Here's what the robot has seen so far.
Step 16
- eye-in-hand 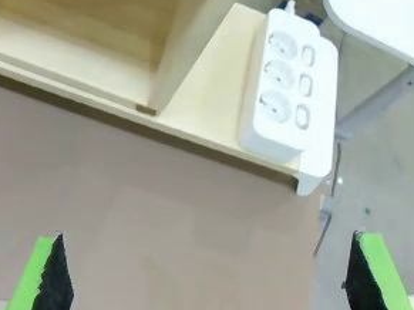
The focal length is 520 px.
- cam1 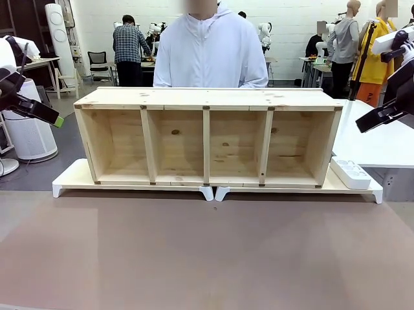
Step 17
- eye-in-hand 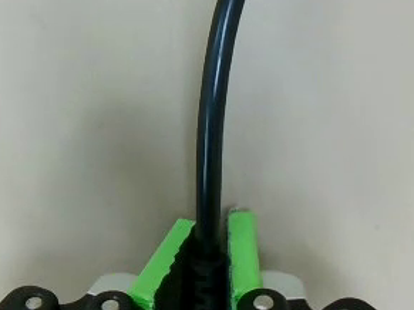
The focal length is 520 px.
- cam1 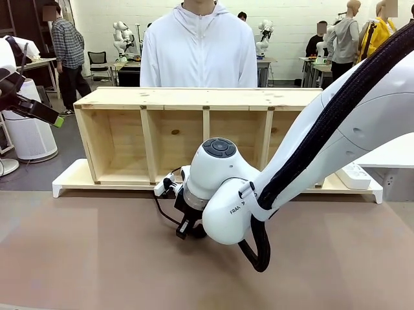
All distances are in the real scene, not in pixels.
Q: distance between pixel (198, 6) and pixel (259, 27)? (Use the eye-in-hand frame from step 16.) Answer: around 9.2 inches
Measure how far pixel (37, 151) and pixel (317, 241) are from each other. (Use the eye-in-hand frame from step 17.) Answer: around 3.8 inches
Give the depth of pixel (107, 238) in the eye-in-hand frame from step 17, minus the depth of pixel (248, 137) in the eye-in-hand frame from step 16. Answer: -14.5 inches
